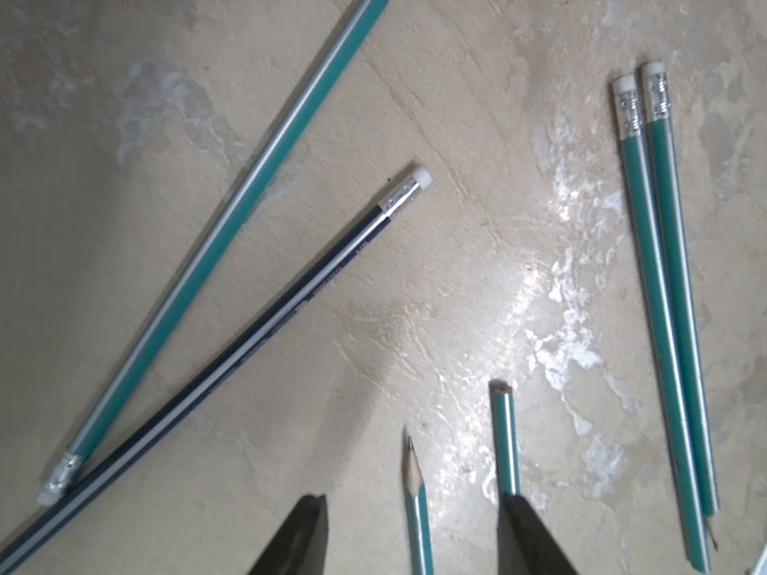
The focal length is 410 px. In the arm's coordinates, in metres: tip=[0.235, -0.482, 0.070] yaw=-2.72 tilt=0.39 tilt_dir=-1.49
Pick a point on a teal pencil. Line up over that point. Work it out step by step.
Teal pencil: at (412, 477)
Spot straight below the gripper: (403, 420)
Offset right in the picture ≈ 0.003 m
Offset up in the picture ≈ -0.020 m
Picture right, in the arm's axes = (cos(yaw), sin(yaw)) = (cos(-2.72), sin(-2.72)) = (-0.912, -0.409)
Picture up, in the arm's axes = (-sin(yaw), cos(yaw)) = (0.409, -0.912)
Move = offset right · picture right + offset up · picture up = 0.003 · (-0.912, -0.409) + (-0.020) · (0.409, -0.912) = (-0.011, 0.017) m
New position = tip + move = (0.235, -0.482) + (-0.011, 0.017) = (0.224, -0.465) m
Length of the move = √((-0.011)² + 0.017²) = 0.02025 m
Lined up before the move (within 0.02 m)? 0.02025 ≥ 0.02, so no
